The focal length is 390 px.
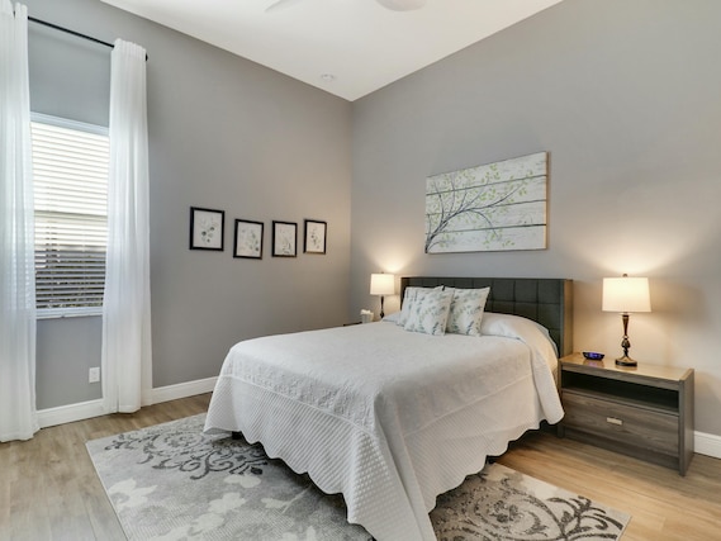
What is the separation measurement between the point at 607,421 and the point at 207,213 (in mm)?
3686

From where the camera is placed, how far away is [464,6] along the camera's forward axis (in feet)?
10.6

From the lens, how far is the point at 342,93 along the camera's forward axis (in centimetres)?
486

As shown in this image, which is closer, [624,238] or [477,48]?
[624,238]

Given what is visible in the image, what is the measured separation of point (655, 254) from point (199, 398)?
12.9 feet

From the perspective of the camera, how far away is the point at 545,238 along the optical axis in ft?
10.8

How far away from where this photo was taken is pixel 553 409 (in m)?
2.68

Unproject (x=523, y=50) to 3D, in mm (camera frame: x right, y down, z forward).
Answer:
(1446, -1953, 3469)

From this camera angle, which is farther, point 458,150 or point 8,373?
point 458,150

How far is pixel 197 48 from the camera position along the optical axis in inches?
146

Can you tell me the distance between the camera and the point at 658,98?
2.78 meters

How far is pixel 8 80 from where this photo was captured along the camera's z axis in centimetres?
264

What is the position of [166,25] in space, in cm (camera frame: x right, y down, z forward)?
(-176, -222, 349)

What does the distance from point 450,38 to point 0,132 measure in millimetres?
3714

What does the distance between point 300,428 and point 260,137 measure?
3.23 m

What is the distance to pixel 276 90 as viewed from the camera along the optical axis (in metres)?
4.31

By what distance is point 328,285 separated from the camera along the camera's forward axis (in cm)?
488

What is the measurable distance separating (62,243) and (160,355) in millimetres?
1215

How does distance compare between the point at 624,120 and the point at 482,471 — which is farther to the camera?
the point at 624,120

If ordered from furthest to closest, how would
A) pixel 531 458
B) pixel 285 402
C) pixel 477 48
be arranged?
pixel 477 48 → pixel 531 458 → pixel 285 402

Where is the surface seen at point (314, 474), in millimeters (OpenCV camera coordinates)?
(-226, 1007, 1912)

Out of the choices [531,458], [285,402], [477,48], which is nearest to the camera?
[285,402]

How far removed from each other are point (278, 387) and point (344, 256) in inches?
118
